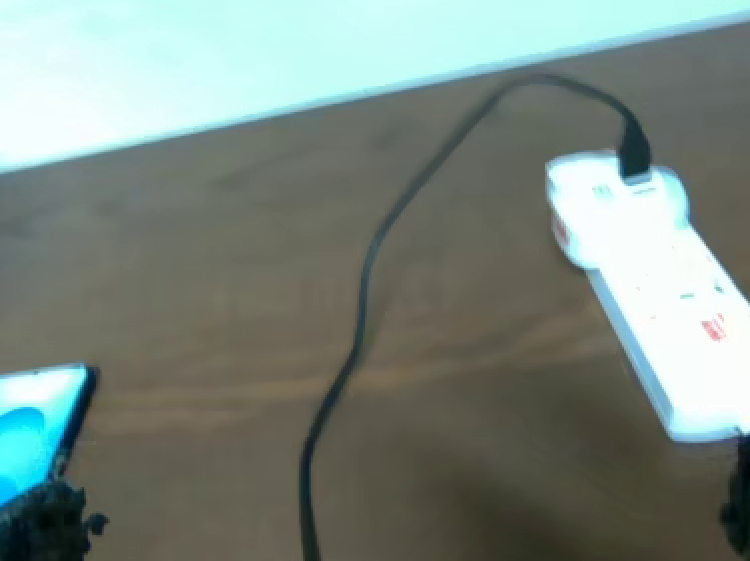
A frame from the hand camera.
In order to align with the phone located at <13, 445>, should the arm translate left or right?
Left.
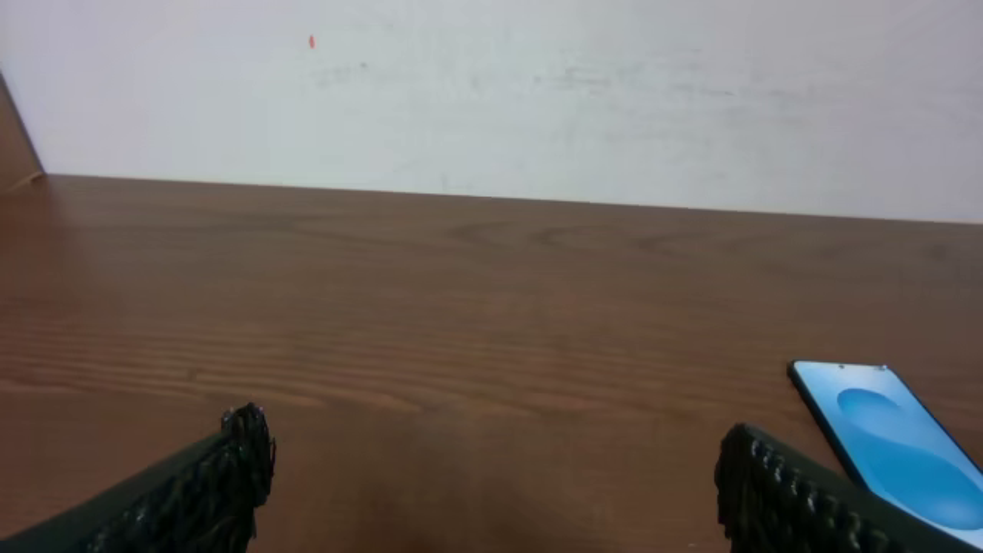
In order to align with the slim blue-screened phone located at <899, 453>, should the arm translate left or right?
Right.
